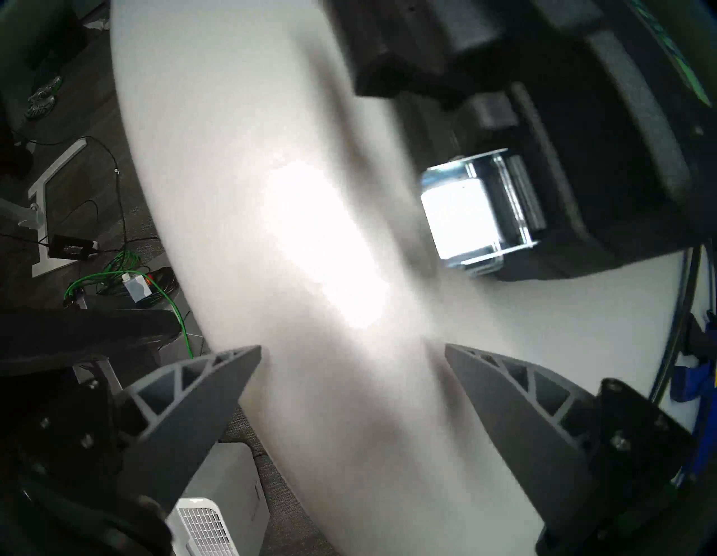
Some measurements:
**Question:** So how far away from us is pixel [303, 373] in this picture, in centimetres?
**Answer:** Approximately 13.8 centimetres.

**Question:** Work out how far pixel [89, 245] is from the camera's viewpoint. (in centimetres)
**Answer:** 91.9 centimetres or so.

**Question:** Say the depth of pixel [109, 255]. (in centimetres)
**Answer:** About 98.8 centimetres.

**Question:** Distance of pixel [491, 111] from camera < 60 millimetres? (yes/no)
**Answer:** no

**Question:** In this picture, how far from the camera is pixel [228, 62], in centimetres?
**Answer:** Approximately 15.7 centimetres.

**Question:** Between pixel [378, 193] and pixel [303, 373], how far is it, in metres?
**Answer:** Looks like 0.106 metres.

